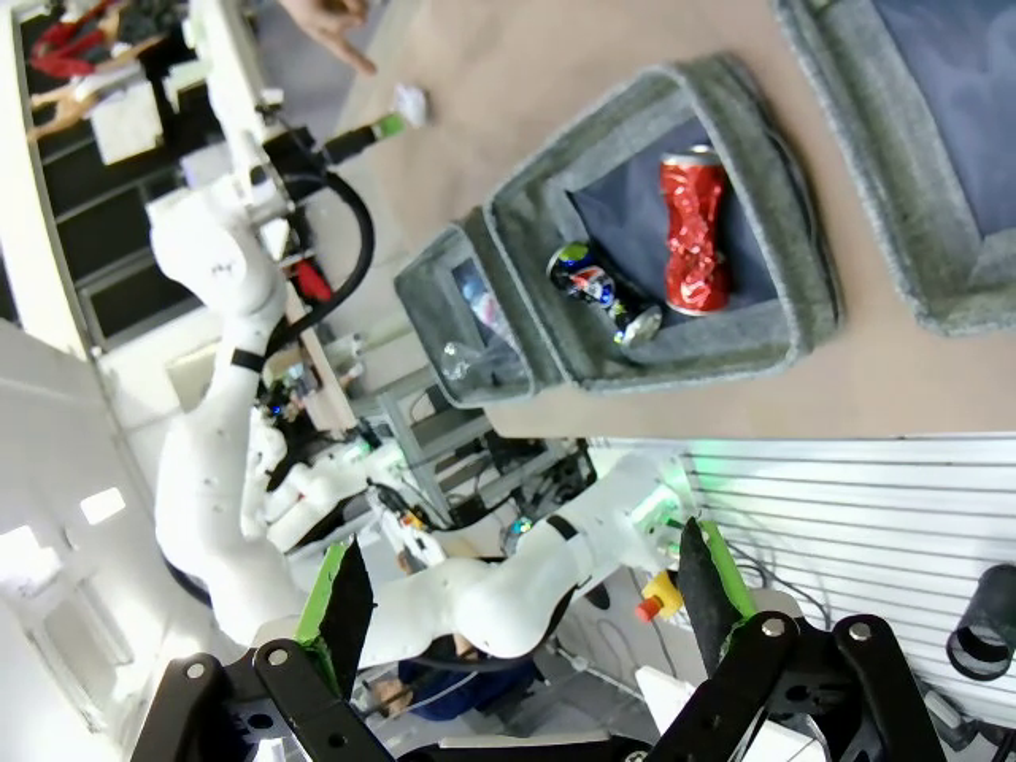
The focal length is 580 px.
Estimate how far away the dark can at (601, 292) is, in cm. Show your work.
Physical span ≈ 11.9 cm
Opposite edges: (557, 253), (651, 337)
Apparent span = √((651 − 557)² + (337 − 253)²) = 126 px
Depth = focal length × physical span ÷ apparent span = 580 × 11.9 ÷ 126 = 54.8 cm
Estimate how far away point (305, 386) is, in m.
2.409
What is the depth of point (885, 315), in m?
0.341
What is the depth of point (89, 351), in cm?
473.6
